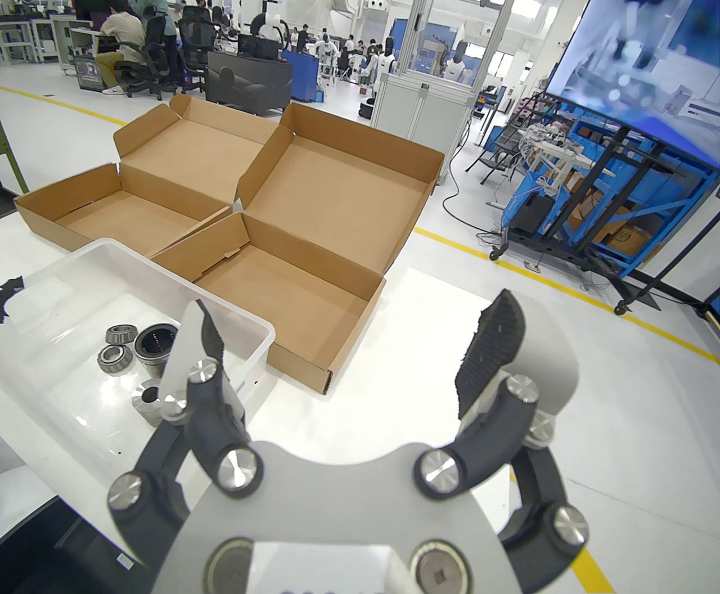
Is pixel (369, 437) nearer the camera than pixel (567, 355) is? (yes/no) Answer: no
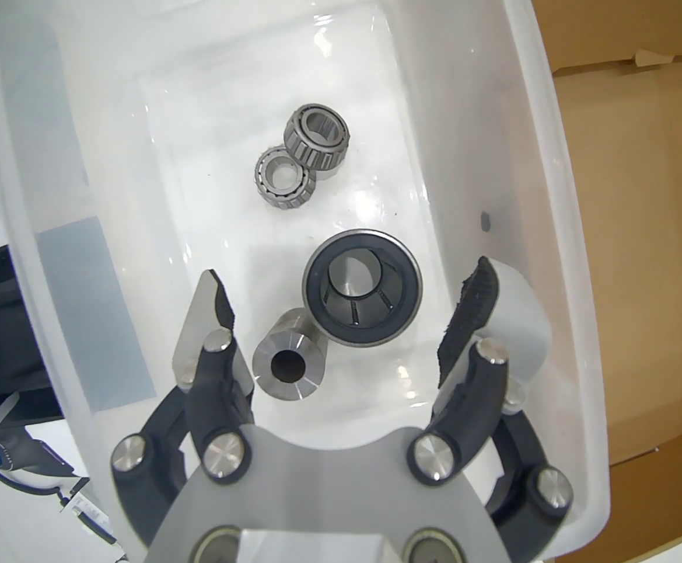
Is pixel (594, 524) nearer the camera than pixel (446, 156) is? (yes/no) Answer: yes
